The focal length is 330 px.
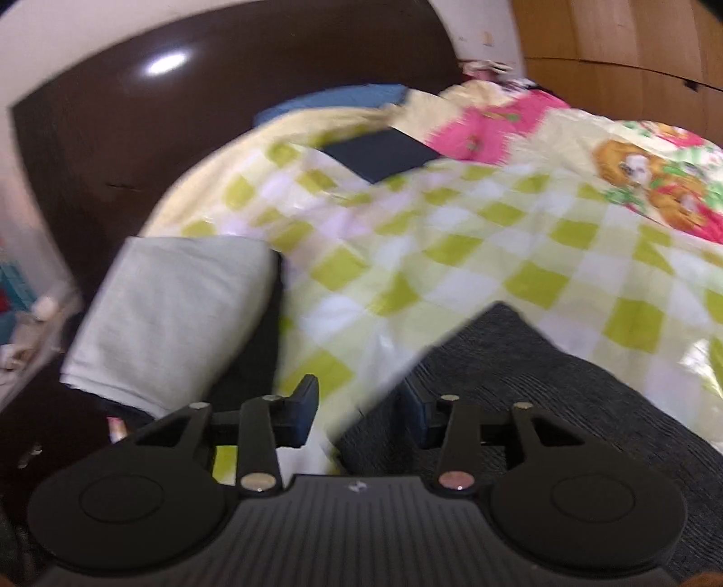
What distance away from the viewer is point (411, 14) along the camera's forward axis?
931 millimetres

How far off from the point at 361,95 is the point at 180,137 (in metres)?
0.450

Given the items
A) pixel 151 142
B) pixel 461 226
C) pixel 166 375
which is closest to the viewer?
pixel 166 375

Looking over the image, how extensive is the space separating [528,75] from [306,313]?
90.69 inches

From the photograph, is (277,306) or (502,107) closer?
(277,306)

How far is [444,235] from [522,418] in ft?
1.090

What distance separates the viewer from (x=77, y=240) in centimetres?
57.9

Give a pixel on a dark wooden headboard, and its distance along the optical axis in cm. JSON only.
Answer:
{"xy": [181, 113], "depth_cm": 65.0}

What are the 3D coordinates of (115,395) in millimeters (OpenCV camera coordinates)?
(-204, 79, 222)

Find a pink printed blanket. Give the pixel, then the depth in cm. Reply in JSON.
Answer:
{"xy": [633, 171], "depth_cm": 43.2}

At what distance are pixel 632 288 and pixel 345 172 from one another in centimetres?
47.6

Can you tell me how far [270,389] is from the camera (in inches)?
10.58

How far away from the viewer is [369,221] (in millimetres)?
451

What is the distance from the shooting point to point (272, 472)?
0.189 ft

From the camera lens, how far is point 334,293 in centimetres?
35.9

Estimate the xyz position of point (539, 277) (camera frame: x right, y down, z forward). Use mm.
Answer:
(178, -24, 294)

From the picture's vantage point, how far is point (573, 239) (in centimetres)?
32.0

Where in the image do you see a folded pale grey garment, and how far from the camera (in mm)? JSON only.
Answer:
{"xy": [172, 311], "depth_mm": 287}

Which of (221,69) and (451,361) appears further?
(221,69)

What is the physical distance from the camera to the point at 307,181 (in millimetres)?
519
